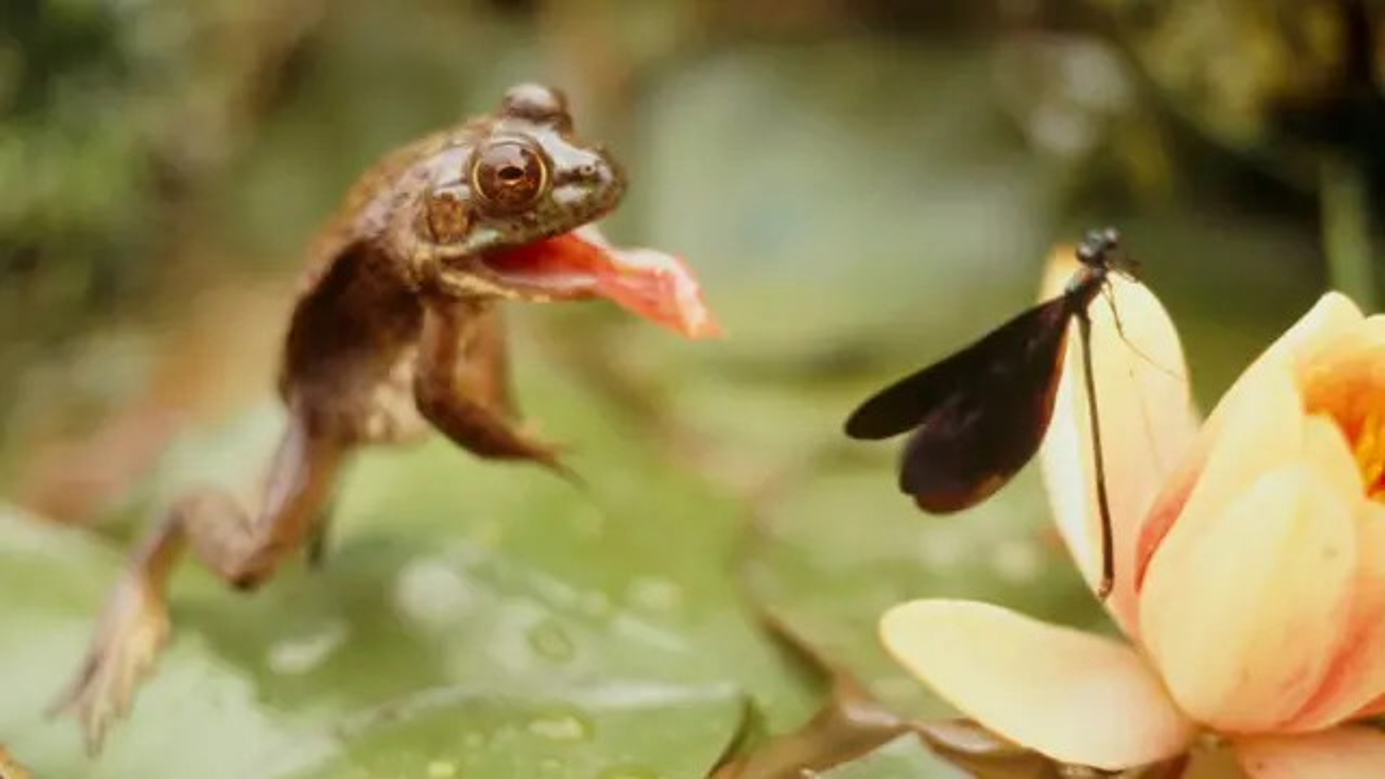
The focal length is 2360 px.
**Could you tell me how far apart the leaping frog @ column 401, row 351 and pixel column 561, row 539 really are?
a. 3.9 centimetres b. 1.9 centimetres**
a

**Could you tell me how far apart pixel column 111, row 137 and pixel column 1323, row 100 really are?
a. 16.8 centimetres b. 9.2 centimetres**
a

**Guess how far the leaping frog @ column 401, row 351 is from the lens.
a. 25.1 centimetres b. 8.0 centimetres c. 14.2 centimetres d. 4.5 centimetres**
a

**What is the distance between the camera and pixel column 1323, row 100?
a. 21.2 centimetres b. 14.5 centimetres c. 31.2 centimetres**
c

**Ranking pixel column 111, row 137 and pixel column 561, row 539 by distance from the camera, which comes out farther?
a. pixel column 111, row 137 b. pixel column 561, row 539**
a

